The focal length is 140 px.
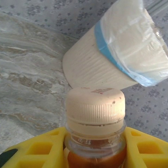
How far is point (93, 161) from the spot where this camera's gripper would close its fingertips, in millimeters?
27

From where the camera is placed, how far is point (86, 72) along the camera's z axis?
416 mm

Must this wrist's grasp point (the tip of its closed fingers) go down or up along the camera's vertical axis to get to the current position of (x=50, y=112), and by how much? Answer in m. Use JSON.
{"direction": "down", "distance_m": 0.042}

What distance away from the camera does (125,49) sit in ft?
1.04

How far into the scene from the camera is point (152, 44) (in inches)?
11.30

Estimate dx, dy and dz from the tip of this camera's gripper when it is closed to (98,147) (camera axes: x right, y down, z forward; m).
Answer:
(0.000, -0.003, -0.024)

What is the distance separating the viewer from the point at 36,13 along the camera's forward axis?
464 mm

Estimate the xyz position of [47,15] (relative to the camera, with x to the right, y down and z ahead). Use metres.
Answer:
(-0.128, -0.240, 0.484)

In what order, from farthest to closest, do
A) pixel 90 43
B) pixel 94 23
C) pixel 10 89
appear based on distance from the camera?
pixel 94 23, pixel 90 43, pixel 10 89

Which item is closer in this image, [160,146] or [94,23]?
[160,146]

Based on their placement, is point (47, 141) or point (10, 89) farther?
point (10, 89)

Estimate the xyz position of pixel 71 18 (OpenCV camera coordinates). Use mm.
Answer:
(-48, -255, 536)

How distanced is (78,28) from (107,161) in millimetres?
608

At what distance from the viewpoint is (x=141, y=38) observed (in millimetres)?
289

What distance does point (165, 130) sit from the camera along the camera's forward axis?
0.60 meters

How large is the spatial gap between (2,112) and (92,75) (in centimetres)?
24.2

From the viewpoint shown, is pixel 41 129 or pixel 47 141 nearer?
pixel 47 141

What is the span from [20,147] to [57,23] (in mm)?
542

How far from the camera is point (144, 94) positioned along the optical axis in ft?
2.17

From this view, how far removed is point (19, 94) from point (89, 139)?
12.31 inches

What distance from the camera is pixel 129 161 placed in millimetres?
65

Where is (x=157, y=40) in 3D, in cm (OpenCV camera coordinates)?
(16.1, -9.5, 28.7)

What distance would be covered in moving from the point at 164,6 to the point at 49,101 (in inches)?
24.92

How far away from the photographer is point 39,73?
406mm

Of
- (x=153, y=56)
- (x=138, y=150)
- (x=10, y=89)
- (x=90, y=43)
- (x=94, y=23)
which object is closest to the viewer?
(x=138, y=150)

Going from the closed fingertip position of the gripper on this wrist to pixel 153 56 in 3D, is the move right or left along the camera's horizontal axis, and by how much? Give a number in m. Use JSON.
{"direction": "right", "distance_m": 0.151}

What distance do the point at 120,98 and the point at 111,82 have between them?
32.9 centimetres
